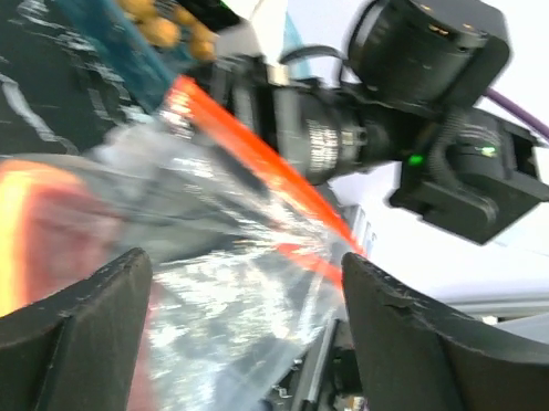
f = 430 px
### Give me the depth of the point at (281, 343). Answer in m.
Around 0.263 metres.

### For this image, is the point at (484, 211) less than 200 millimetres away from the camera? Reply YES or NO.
NO.

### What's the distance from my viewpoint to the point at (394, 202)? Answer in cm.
Around 27.6 centimetres.

